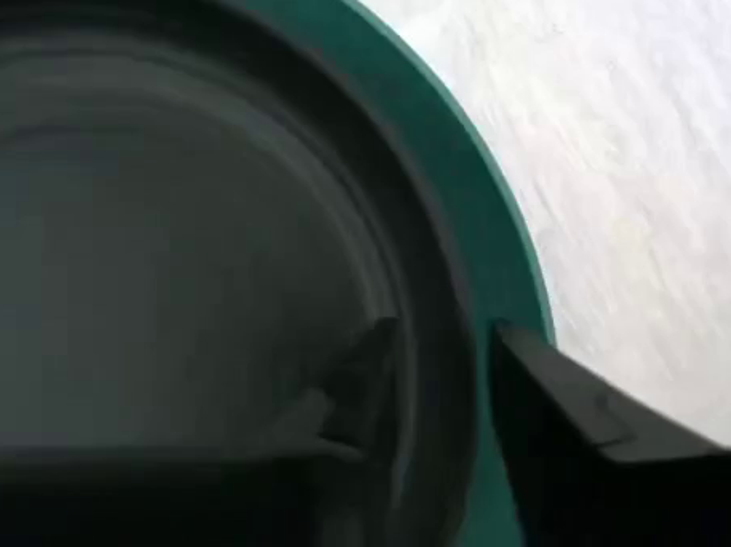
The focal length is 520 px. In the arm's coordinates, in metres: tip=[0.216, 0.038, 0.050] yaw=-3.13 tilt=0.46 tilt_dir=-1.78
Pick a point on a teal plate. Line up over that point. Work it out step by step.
Teal plate: at (504, 293)
Spot straight below the gripper: (425, 339)
Offset right in the picture: about 0.020 m
Offset up in the picture: about 0.013 m
Picture right, in the arm's axes = (cos(yaw), sin(yaw)) = (cos(-3.13), sin(-3.13)) = (-1.000, -0.012)
Picture up, in the arm's axes = (-sin(yaw), cos(yaw)) = (0.012, -1.000)
Move = offset right * picture right + offset up * picture up = 0.020 * (-1.000, -0.012) + 0.013 * (0.012, -1.000) = (-0.020, -0.013) m
New position = tip + move = (0.216, 0.038) + (-0.020, -0.013) = (0.196, 0.025) m
Length of the move = sqrt((-0.020)^2 + (-0.013)^2) = 0.024 m
Already lined up (within 0.02 m)? 0.024 >= 0.02, so no
